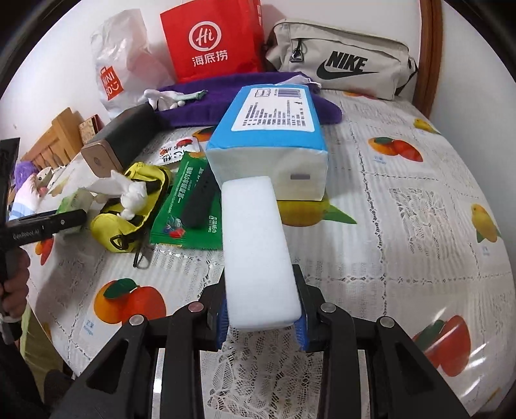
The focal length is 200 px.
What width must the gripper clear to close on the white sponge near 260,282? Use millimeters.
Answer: 30 millimeters.
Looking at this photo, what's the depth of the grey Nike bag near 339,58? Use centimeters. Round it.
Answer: 30 centimeters.
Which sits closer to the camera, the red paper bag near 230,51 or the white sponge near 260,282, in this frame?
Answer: The white sponge.
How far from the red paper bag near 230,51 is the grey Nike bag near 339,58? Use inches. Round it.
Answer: 10 inches.
